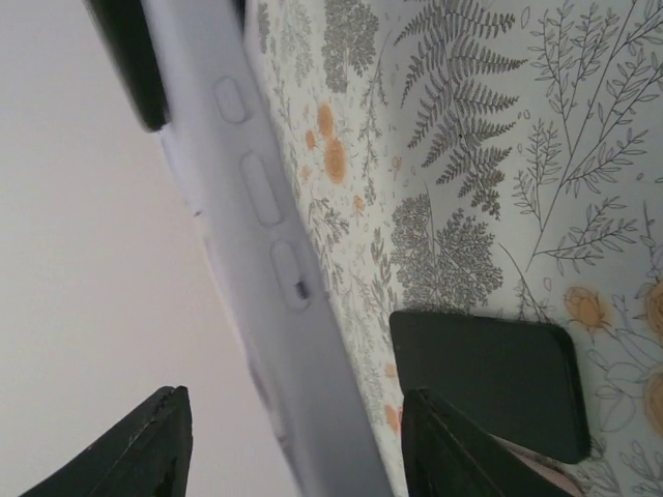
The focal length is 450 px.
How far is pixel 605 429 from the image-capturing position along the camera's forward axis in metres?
0.224

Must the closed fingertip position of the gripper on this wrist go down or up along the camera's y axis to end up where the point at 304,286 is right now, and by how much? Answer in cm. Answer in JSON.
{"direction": "up", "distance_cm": 2.8}

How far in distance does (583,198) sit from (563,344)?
0.235 ft

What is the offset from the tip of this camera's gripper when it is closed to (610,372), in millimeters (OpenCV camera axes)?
(134, 23, 122)

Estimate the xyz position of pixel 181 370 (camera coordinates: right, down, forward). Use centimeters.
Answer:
(-18.1, 14.7, 52.6)

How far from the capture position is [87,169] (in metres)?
0.462

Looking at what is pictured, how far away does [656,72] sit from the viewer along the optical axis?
0.183 m

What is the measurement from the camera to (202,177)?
68mm

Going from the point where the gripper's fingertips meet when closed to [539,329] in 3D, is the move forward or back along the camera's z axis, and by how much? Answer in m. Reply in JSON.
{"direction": "forward", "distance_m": 0.144}

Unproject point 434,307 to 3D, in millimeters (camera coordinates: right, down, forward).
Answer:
(71, 41, 321)

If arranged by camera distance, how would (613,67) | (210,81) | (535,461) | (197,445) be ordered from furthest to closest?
(197,445) → (535,461) → (613,67) → (210,81)

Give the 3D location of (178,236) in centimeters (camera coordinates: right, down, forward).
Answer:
(-18.0, -1.4, 51.3)

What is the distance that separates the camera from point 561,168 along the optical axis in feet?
0.730

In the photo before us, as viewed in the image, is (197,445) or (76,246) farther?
(197,445)

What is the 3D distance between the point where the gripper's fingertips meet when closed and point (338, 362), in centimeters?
2.9

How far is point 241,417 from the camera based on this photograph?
0.567m

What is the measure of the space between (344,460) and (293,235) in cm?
3.8

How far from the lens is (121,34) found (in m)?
0.071

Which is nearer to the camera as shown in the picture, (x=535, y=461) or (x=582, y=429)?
(x=582, y=429)

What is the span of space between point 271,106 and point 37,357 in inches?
15.22

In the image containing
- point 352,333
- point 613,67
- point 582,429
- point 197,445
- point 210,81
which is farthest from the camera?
point 197,445

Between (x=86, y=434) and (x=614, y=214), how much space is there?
53.4cm

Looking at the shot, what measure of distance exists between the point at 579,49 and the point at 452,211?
112mm

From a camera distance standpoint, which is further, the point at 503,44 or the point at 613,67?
the point at 503,44

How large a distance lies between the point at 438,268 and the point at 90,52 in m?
0.424

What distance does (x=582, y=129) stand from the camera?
21.1cm

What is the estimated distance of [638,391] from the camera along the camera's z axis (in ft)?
0.680
